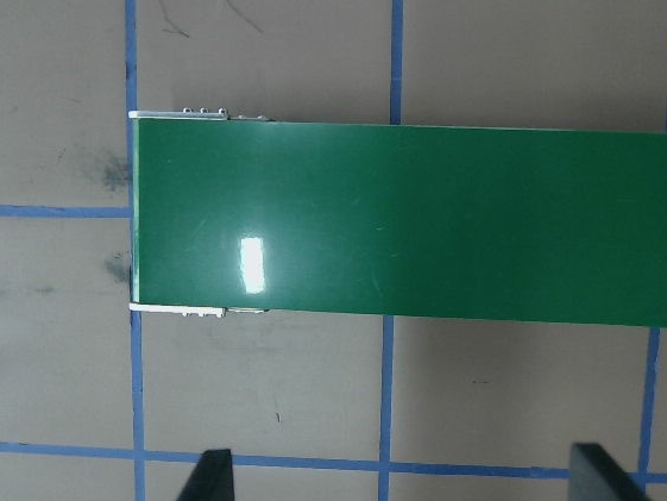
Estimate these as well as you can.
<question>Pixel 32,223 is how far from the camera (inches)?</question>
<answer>~21.1 inches</answer>
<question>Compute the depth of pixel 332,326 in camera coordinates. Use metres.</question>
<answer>~0.516 metres</answer>
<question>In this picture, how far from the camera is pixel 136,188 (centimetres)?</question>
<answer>~45.1 centimetres</answer>
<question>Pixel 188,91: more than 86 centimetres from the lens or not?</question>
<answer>no</answer>
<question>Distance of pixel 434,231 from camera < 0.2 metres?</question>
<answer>no</answer>
